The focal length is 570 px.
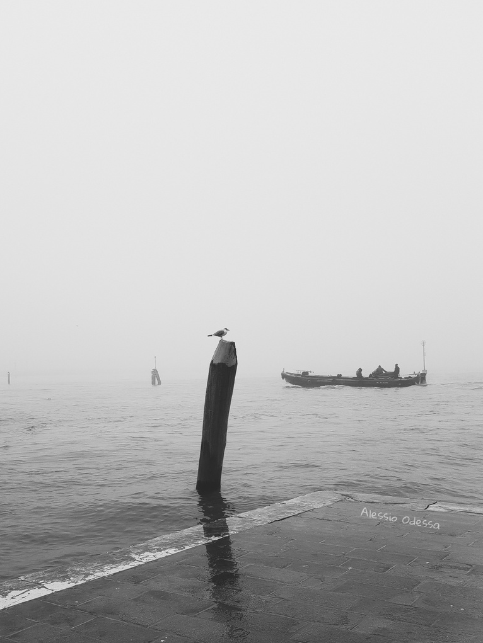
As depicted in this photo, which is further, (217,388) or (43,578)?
(217,388)

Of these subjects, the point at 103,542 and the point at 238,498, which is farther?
the point at 238,498

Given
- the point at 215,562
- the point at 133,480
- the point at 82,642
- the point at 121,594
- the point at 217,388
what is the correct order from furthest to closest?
the point at 133,480 → the point at 217,388 → the point at 215,562 → the point at 121,594 → the point at 82,642

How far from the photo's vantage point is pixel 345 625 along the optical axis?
3.96 metres

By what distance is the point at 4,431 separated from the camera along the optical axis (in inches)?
1037

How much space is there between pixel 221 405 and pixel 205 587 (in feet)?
16.1

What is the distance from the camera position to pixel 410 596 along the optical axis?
4506 millimetres

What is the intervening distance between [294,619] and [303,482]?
871 centimetres

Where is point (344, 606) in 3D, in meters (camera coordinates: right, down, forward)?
(0.78, 2.16, 4.31)

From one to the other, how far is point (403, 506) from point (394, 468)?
728cm

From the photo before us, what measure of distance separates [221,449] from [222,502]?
0.90m

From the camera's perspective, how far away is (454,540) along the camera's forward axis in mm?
6165

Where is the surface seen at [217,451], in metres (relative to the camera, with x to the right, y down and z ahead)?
(-0.41, 2.28, 10.02)

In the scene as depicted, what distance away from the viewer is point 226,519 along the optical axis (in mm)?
7686

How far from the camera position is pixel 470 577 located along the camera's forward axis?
4933 millimetres

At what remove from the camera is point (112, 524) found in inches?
351

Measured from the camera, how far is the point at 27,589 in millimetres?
5058

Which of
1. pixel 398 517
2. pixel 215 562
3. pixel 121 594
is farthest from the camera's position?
pixel 398 517

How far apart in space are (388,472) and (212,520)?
7.32m

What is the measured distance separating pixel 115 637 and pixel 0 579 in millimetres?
3112

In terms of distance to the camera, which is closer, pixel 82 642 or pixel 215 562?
pixel 82 642

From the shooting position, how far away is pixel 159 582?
4.97 meters

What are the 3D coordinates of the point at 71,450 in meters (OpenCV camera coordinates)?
(-5.70, 4.35, 19.19)
